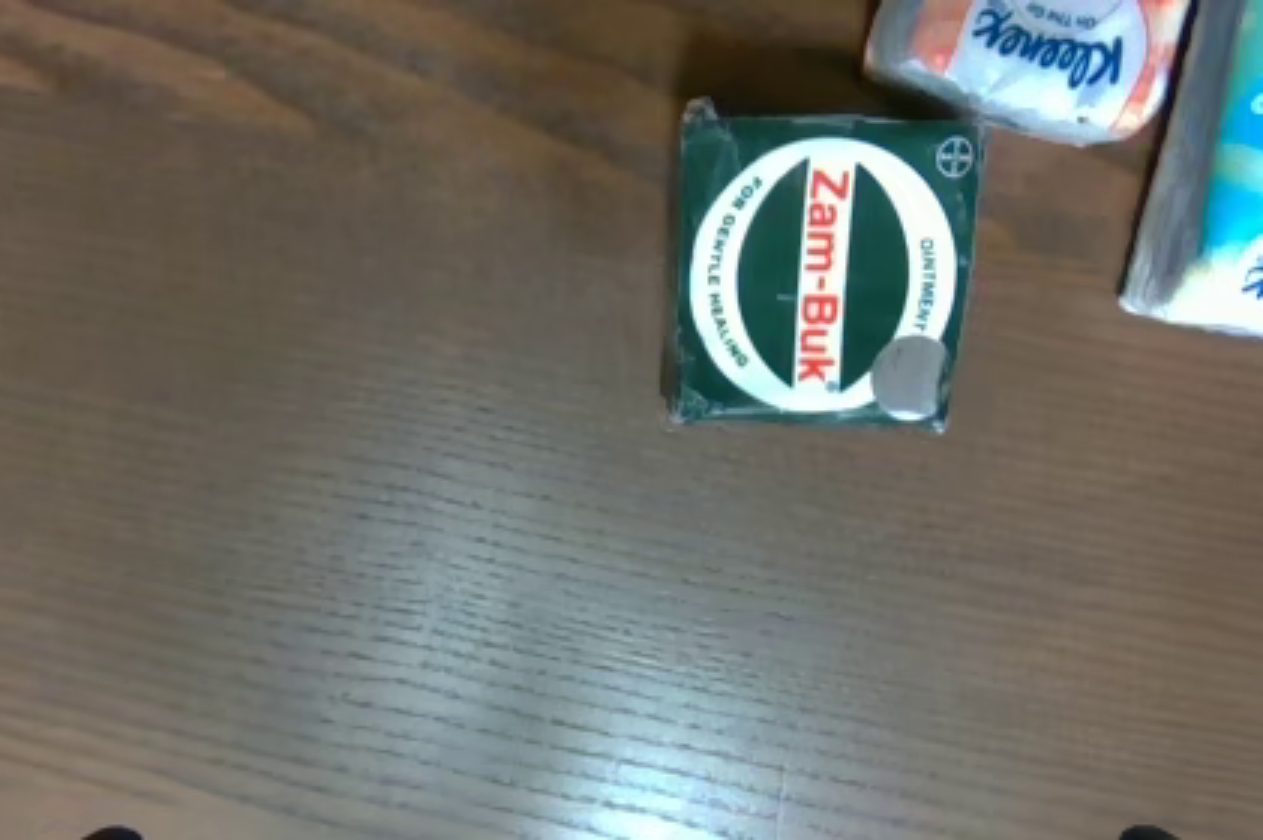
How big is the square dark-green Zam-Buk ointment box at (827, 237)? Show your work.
Physical span: about 6.1 cm
Edge pixels: (820, 421), (833, 118)
Span in pixels = sqrt((833 - 820)^2 + (421 - 118)^2) = 303 px
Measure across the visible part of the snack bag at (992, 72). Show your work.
Physical span: about 5.5 cm
Edge pixels: (871, 72), (1168, 72)
Span in pixels = 1168 - 871 = 297 px
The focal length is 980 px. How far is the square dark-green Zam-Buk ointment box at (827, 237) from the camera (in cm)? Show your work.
Distance = focal length * physical span / span in pixels = 980 * 6.1 / 303 = 19.7 cm
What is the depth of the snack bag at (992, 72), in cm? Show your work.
Distance = focal length * physical span / span in pixels = 980 * 5.5 / 297 = 18.1 cm
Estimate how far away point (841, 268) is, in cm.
20.1
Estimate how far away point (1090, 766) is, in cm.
25.7
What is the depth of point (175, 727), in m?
0.263
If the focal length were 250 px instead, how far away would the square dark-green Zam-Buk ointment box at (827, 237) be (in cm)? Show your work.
Distance = focal length * physical span / span in pixels = 250 * 6.1 / 303 = 5.0 cm
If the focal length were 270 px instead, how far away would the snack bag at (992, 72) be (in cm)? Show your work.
Distance = focal length * physical span / span in pixels = 270 * 5.5 / 297 = 5.0 cm
